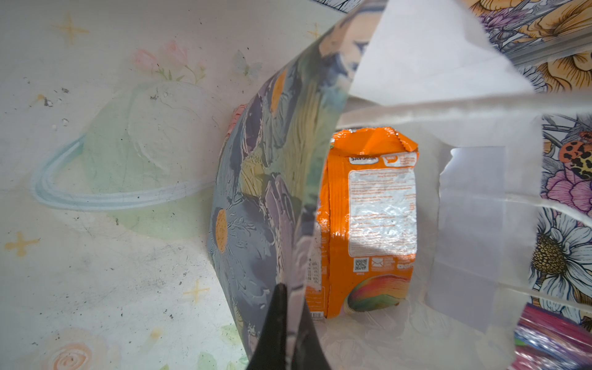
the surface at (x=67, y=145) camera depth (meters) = 0.220
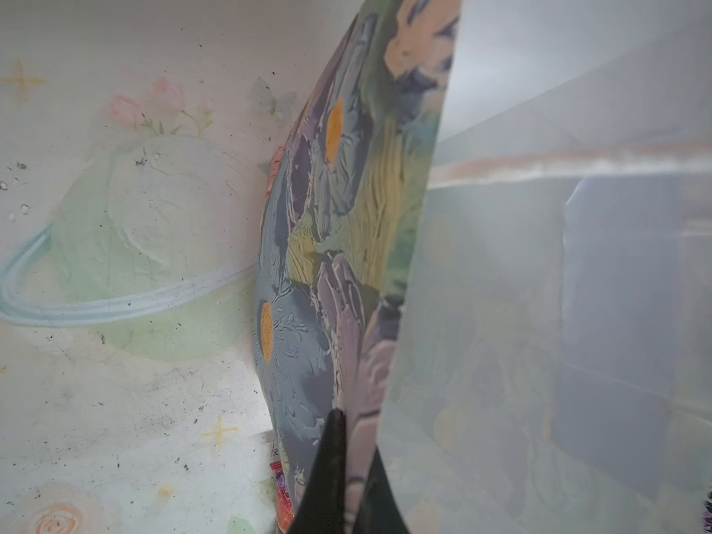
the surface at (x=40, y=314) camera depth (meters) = 0.238
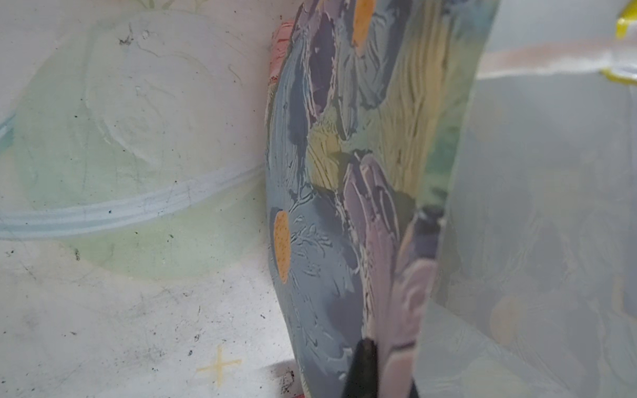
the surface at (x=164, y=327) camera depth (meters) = 0.309
